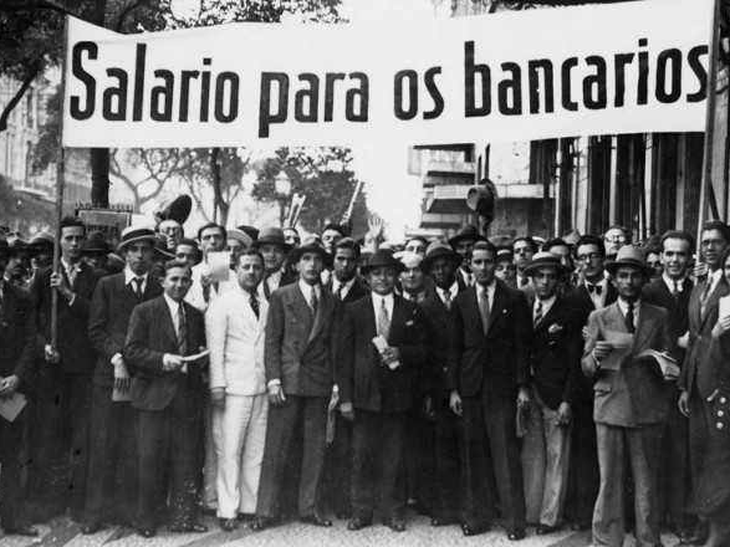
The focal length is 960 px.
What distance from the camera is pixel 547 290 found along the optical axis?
7401mm

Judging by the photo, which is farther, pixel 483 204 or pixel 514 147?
pixel 514 147

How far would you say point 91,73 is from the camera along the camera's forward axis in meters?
7.38

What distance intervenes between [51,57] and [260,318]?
43.9ft

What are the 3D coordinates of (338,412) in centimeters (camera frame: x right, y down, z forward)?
(-21, 110, 766)

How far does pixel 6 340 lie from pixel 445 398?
335 centimetres

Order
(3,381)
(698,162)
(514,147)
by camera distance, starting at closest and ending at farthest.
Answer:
(3,381), (698,162), (514,147)

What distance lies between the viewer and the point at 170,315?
287 inches

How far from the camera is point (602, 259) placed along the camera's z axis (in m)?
7.88

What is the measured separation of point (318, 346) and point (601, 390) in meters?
2.17

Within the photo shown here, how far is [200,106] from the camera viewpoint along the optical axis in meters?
7.44

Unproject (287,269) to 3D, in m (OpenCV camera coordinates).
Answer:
(-0.70, -0.04, 8.71)

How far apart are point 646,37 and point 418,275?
245cm

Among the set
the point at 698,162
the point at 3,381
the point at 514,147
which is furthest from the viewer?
the point at 514,147

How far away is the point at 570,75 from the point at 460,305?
6.23 feet

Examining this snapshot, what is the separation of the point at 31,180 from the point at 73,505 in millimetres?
51448

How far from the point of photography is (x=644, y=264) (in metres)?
6.87

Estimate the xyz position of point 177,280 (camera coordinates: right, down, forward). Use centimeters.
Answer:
(-142, 5, 725)

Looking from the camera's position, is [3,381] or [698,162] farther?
[698,162]

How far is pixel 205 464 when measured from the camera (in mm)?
7601

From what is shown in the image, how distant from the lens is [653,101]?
23.0 feet

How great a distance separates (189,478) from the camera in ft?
23.7
